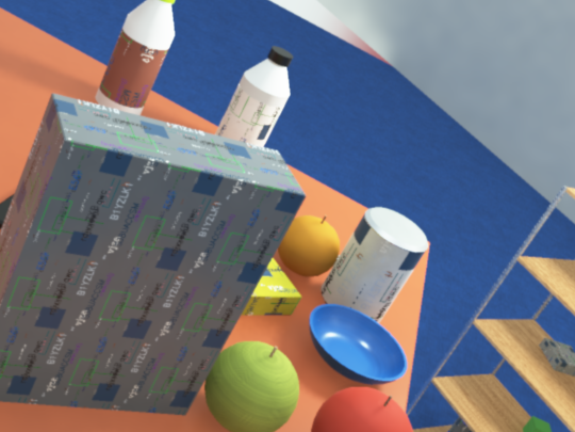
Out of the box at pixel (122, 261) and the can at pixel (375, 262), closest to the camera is the box.
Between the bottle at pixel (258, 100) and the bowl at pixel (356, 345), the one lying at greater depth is the bottle.
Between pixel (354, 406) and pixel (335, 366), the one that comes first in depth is pixel (354, 406).
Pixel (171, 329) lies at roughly 0.619 m from the camera.
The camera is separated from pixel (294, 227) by 0.925 m.
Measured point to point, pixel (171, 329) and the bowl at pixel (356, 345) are 0.303 m apart.
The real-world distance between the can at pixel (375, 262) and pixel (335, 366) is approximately 0.128 m.
